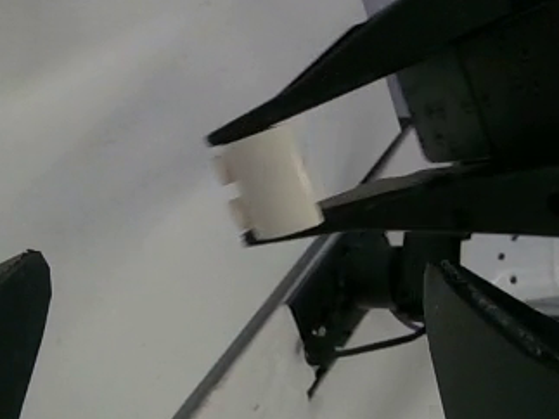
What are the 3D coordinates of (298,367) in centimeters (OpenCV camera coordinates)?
(1.7, 14.5, 62.6)

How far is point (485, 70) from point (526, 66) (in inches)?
0.68

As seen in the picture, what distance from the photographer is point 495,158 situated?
0.687 feet

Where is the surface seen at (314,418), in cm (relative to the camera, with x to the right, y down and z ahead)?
(3.3, 20.2, 66.6)

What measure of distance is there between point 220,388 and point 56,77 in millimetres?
269

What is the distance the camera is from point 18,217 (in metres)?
0.40

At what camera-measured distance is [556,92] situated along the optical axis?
17.8cm

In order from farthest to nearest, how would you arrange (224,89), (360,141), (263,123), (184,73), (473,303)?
(360,141) → (224,89) → (184,73) → (263,123) → (473,303)

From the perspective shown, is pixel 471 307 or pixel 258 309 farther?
pixel 258 309

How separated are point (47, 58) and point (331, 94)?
0.28 meters

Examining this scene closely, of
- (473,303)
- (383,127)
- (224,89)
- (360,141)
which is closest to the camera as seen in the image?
(473,303)

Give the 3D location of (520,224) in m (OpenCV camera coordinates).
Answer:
(0.064, 0.004, 0.183)

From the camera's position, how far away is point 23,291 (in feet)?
0.44

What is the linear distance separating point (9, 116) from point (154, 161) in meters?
0.12

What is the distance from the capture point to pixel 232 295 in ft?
1.85

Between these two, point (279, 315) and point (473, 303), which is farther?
point (279, 315)

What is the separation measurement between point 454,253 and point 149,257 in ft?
0.87

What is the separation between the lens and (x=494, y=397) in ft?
0.35

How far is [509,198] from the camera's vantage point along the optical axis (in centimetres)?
18.3

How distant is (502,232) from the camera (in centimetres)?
18.8

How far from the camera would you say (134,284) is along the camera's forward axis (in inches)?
18.62

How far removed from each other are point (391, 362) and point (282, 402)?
241 millimetres

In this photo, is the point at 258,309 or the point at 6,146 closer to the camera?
the point at 6,146
